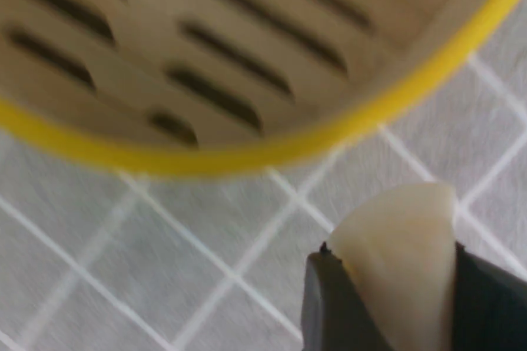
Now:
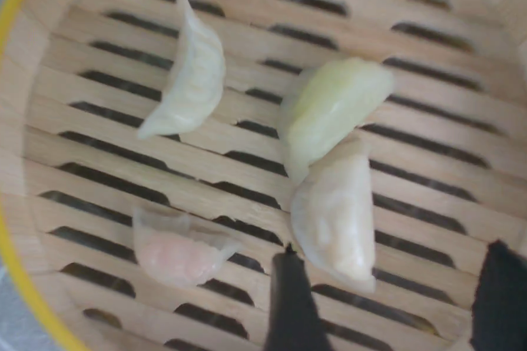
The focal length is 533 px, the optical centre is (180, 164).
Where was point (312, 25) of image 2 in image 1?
out of view
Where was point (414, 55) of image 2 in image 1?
out of view
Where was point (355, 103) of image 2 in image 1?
out of view
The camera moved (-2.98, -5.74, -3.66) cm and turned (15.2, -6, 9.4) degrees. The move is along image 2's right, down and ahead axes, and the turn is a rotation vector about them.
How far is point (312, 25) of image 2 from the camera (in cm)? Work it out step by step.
Same point in image 1: out of view, so can't triangulate
Depth by eye ≈ 21.9 cm
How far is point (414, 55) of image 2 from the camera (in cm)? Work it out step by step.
Same point in image 1: out of view, so can't triangulate
Depth by eye ≈ 21.9 cm
